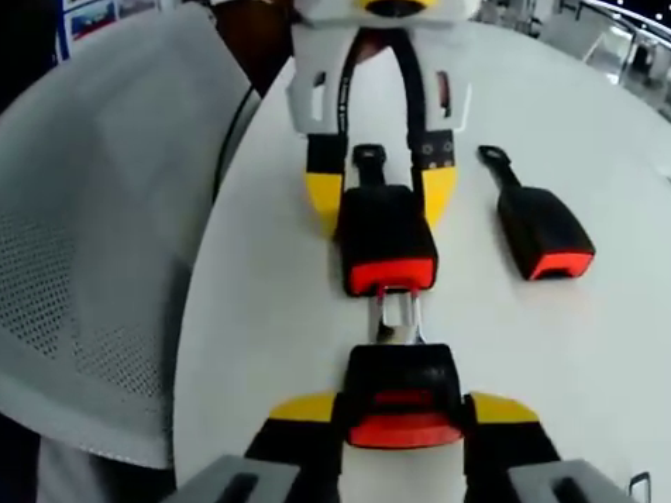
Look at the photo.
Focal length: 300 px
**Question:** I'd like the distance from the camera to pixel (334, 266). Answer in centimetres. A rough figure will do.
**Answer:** About 18 centimetres

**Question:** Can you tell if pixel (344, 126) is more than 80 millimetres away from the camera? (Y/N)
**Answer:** Y

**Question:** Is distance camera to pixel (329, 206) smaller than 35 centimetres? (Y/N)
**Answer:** Y

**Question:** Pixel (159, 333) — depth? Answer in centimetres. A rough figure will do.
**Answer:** About 17 centimetres

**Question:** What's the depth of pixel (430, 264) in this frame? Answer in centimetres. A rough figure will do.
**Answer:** About 15 centimetres

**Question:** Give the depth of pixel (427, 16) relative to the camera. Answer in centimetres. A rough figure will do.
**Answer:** About 11 centimetres

